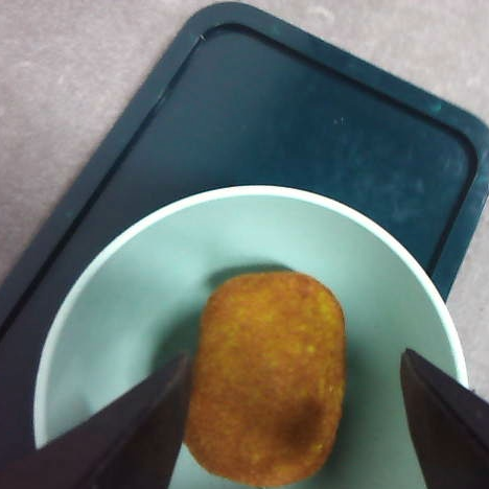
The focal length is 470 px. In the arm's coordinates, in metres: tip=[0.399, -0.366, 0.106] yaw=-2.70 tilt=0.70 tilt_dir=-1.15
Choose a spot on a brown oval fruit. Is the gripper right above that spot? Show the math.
Brown oval fruit: pixel (266, 390)
Where the gripper would land: (300, 374)
Offset right in the image ≈ -0.010 m
Offset up in the image ≈ -0.005 m
Image right, in the arm's axes = (cos(yaw), sin(yaw)) = (cos(-2.70), sin(-2.70)) = (-0.904, -0.427)
Image up, in the arm's axes = (-sin(yaw), cos(yaw)) = (0.427, -0.904)
Move = offset right · image right + offset up · image up = -0.010 · (-0.904, -0.427) + (-0.005) · (0.427, -0.904) = (0.007, 0.009) m
Goal = tip + move = (0.399, -0.366) + (0.007, 0.009) = (0.406, -0.357) m
Distance to move = √(0.007² + 0.009²) = 0.011 m
Lined up (within 0.02 m)? 0.011 < 0.02, so yes
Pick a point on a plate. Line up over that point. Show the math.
Plate: pixel (374, 303)
Where the gripper would land: (300, 374)
Offset right in the image ≈ 0.026 m
Offset up in the image ≈ 0.025 m
Image right, in the arm's axes = (cos(yaw), sin(yaw)) = (cos(-2.70), sin(-2.70)) = (-0.904, -0.427)
Image up, in the arm's axes = (-sin(yaw), cos(yaw)) = (0.427, -0.904)
Move = offset right · image right + offset up · image up = 0.026 · (-0.904, -0.427) + 0.025 · (0.427, -0.904) = (-0.013, -0.034) m
Goal = tip + move = (0.399, -0.366) + (-0.013, -0.034) = (0.386, -0.400) m
Distance to move = √((-0.013)² + (-0.034)²) = 0.036 m
Lined up before moving (within 0.02 m)? 0.036 ≥ 0.02, so no
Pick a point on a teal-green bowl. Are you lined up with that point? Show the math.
Teal-green bowl: pixel (114, 325)
Where the gripper would land: (300, 374)
Offset right in the image ≈ -0.061 m
Offset up in the image ≈ 0.017 m
Image right, in the arm's axes = (cos(yaw), sin(yaw)) = (cos(-2.70), sin(-2.70)) = (-0.904, -0.427)
Image up, in the arm's axes = (-sin(yaw), cos(yaw)) = (0.427, -0.904)
Move = offset right · image right + offset up · image up = -0.061 · (-0.904, -0.427) + 0.017 · (0.427, -0.904) = (0.062, 0.011) m
Goal = tip + move = (0.399, -0.366) + (0.062, 0.011) = (0.461, -0.355) m
Distance to move = √(0.062² + 0.011²) = 0.063 m
Lined up (within 0.02 m)? 0.063 ≥ 0.02, so no
